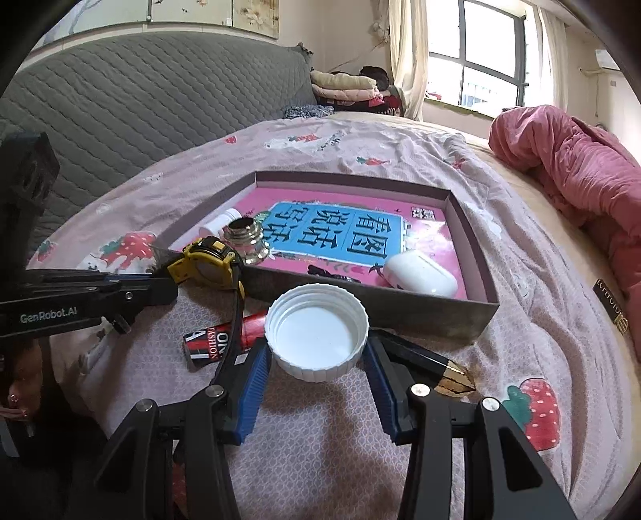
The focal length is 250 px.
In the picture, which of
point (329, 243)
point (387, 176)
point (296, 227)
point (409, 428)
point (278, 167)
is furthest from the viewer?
point (278, 167)

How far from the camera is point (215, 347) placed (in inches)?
6.20

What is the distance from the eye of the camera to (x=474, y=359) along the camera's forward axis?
0.144m

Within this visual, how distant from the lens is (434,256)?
0.735 ft

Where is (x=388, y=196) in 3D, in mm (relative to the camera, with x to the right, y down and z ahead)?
(100, -119, 326)

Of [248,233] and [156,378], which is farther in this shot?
[248,233]

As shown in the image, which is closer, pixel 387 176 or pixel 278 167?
pixel 387 176

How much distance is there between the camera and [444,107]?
2.001m

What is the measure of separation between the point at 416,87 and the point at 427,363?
269.6 centimetres

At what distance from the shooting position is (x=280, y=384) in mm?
143

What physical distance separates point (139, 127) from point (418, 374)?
0.885 m

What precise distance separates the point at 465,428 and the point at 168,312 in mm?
220

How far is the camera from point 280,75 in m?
1.075

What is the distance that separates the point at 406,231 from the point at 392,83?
2658mm

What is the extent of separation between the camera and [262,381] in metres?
0.098

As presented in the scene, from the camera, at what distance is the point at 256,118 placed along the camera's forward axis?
1007mm

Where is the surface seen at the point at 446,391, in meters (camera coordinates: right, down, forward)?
(0.080, 0.070, 0.128)

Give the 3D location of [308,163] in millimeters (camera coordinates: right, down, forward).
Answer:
(-20, -236, 456)

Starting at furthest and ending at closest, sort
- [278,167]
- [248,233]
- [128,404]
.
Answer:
[278,167] > [248,233] > [128,404]

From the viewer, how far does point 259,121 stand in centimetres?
103.3

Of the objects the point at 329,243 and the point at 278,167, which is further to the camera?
the point at 278,167

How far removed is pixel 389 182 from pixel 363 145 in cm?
34.0
